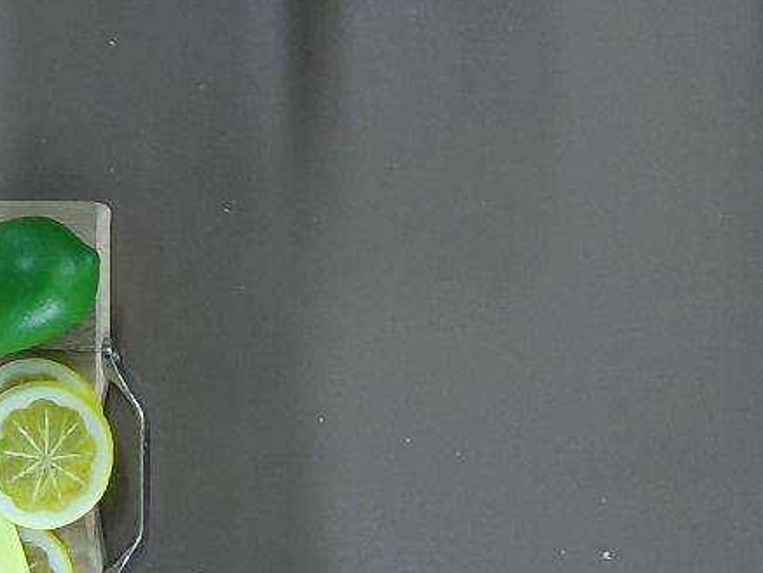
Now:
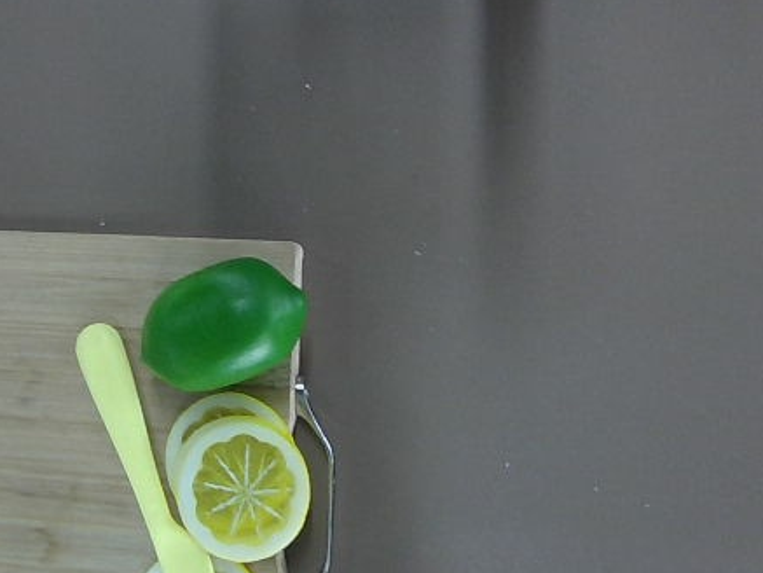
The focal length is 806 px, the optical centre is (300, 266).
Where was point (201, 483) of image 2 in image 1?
[1, 451]
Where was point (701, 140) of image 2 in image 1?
[500, 90]
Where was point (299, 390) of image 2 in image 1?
[107, 353]
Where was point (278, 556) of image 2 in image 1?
[87, 522]
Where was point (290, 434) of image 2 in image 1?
[98, 398]
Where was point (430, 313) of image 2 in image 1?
[241, 271]
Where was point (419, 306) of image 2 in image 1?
[230, 264]
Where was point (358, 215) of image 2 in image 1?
[166, 174]
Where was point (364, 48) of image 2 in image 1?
[167, 2]
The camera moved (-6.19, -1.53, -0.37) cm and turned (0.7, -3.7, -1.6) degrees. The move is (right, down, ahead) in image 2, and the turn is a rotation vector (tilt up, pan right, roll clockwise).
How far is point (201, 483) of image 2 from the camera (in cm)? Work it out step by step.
In image 1: (1, 451)
Lens distortion: small
Without the rotation = (1, 451) rotated by (-0.7, 3.7, 1.6) degrees = (53, 450)
Shift in x = 53 - 201 = -148 px
Pixels from centre = 53 - 300 = -247 px
Depth = (focal length × move right - pixels from centre × move ahead) / shift = (806 × (-6.19) - (-247) × (-0.37)) / (-148) = (-4989.14 - 91.39) / (-148) = -5080.53 / (-148) = 34.3 cm
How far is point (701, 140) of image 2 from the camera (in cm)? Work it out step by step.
In image 1: (500, 90)
Lens distortion: small
Without the rotation = (500, 90) rotated by (-0.7, 3.7, 1.6) degrees = (560, 104)
Shift in x = 560 - 701 = -141 px
Pixels from centre = 560 - 300 = 260 px
Depth = (focal length × move right - pixels from centre × move ahead) / shift = (806 × (-6.19) - 260 × (-0.37)) / (-141) = (-4989.14 - (-96.2)) / (-141) = -4892.94 / (-141) = 34.7 cm
